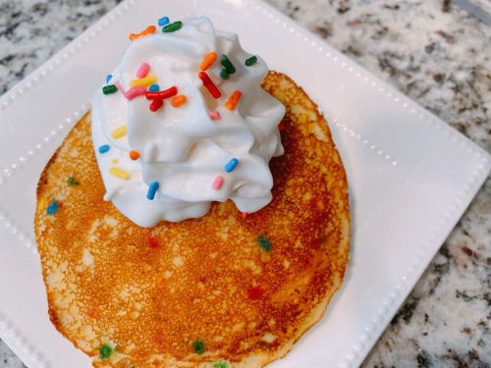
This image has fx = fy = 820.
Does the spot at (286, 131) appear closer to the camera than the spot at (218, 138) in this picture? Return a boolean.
False

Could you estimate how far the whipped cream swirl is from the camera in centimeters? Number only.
22.6

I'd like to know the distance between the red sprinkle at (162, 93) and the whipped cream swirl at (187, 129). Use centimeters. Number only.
1.2

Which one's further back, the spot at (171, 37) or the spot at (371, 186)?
spot at (371, 186)

